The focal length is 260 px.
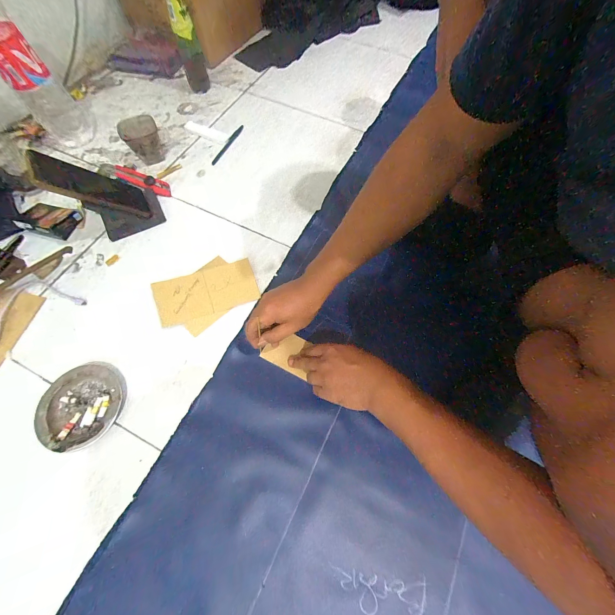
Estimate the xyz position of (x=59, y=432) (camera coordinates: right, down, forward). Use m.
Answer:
(-0.348, 0.175, 0.370)

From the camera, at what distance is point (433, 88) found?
695 millimetres

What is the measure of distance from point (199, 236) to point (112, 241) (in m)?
0.161

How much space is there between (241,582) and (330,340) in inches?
12.80

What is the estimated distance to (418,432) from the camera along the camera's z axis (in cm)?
27.0

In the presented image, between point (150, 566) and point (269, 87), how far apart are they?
101.3 centimetres

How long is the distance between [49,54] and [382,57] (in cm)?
90.5

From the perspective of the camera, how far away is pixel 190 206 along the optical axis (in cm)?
55.5

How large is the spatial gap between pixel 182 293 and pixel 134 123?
408 mm

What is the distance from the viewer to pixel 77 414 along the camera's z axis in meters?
0.387

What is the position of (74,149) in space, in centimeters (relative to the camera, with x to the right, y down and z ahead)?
(-55.2, -37.6, 62.2)

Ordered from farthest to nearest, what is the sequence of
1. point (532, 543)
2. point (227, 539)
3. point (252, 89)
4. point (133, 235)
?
point (252, 89) > point (133, 235) > point (227, 539) > point (532, 543)

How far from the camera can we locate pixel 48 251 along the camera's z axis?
1.646 ft

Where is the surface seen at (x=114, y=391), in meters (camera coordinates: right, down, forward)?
(-0.293, 0.127, 0.398)

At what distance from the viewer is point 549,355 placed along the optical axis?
0.229m

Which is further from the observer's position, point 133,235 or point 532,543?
point 133,235

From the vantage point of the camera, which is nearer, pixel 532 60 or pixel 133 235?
pixel 532 60

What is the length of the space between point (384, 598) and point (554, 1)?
1.933 feet

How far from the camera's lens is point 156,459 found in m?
0.375

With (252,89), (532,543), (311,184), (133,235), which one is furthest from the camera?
(252,89)

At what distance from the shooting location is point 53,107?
610mm

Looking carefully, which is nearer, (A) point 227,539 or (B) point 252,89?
(A) point 227,539

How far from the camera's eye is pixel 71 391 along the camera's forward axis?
0.400 metres
